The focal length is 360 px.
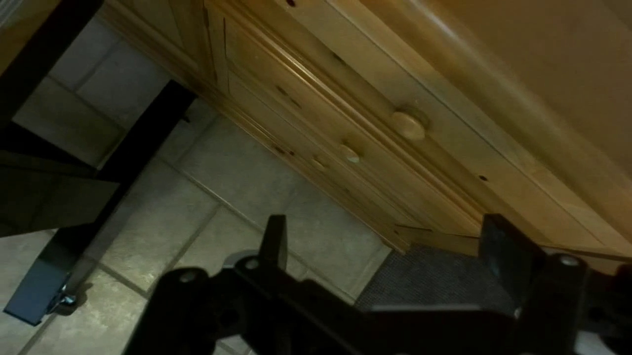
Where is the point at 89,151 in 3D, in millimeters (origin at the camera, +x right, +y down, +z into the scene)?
(-600, -77, 948)

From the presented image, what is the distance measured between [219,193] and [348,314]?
981 mm

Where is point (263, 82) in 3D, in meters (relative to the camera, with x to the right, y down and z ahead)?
(-0.091, -0.162, 0.598)

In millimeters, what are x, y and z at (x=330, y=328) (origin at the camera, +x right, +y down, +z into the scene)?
(3, 33, 80)

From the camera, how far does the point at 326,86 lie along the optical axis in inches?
18.32

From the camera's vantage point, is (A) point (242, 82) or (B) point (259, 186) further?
(B) point (259, 186)

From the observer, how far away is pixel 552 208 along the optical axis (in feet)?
1.246

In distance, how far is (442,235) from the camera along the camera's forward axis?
70.8 cm

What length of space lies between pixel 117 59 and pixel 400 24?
926 millimetres

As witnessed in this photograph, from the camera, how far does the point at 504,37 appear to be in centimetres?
26.3

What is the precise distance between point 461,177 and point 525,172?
3.68 inches

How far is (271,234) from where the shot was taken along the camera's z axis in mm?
138

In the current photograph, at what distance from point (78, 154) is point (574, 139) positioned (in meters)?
1.057

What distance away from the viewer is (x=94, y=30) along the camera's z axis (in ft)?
3.134

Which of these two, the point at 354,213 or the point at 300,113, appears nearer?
the point at 300,113

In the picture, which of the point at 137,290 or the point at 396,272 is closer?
the point at 137,290

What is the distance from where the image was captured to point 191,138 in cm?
101.0

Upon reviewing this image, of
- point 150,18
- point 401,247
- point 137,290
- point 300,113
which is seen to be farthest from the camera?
point 401,247

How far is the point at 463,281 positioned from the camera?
3.901 ft

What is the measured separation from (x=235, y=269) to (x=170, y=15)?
0.637 m

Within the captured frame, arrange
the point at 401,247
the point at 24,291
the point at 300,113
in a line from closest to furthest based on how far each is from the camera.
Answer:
the point at 300,113, the point at 24,291, the point at 401,247

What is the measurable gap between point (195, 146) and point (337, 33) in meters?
0.755

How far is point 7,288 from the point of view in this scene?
908 mm
